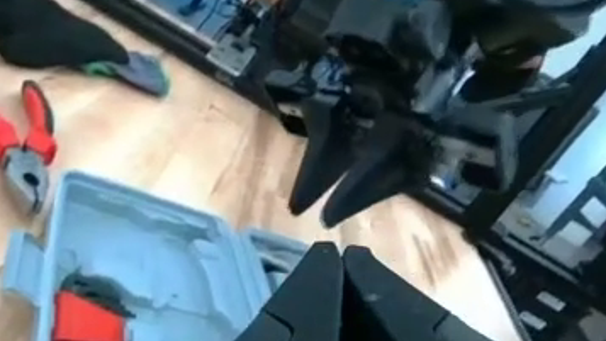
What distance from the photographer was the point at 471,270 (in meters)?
0.640

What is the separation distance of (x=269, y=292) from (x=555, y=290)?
59.5cm

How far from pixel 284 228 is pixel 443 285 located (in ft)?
0.605

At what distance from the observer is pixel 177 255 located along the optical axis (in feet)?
1.177

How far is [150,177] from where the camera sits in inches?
17.27

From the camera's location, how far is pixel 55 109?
442 millimetres

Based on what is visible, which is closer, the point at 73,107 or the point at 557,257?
the point at 73,107

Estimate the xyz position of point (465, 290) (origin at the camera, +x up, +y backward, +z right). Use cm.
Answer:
(-12.7, -58.0, 17.1)

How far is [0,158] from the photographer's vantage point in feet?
1.141

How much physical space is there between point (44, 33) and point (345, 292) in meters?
0.525

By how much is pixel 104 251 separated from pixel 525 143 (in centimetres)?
60.9

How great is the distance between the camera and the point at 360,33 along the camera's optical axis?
337mm

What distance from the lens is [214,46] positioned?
79.1 cm

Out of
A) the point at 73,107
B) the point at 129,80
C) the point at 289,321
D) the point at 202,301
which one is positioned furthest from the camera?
the point at 129,80

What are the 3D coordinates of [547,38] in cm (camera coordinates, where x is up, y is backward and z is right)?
(8.5, -35.4, 15.6)

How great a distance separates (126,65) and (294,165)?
0.216 meters

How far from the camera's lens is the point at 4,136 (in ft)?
1.161

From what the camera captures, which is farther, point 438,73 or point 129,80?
point 129,80

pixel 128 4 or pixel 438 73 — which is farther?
pixel 128 4

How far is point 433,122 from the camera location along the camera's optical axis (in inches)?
13.47

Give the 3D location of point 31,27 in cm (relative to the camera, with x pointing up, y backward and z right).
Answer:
(13.4, -51.2, -25.6)

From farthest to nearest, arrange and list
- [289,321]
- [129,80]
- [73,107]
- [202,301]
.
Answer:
[129,80]
[73,107]
[202,301]
[289,321]

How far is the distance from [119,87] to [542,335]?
2.207 ft
